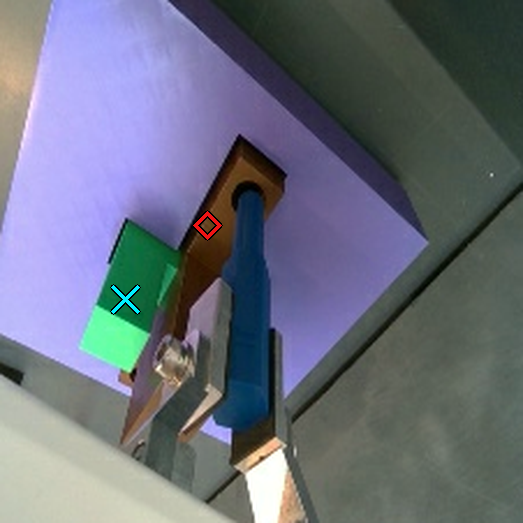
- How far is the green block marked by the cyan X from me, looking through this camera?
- 19.4 cm
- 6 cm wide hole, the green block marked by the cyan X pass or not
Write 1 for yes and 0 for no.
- 1
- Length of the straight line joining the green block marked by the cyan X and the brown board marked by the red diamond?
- 5.5 cm
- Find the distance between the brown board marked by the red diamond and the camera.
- 21.4 cm
